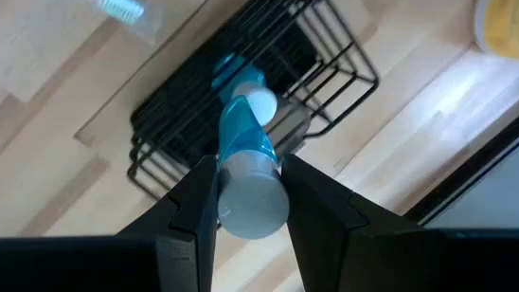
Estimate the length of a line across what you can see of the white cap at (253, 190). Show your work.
Actual size: about 2.6 cm
Edge pixels: (253, 151), (253, 238)
Apparent size = 238 - 151 = 87 px
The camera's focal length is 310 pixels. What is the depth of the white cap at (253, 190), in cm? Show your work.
Depth = focal length * actual size / apparent size = 310 * 2.6 / 87 = 9.3 cm
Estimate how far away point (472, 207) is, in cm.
38.7
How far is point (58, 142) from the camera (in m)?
0.26
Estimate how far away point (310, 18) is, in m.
0.26
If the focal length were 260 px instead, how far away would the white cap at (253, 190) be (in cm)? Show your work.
Depth = focal length * actual size / apparent size = 260 * 2.6 / 87 = 7.8 cm
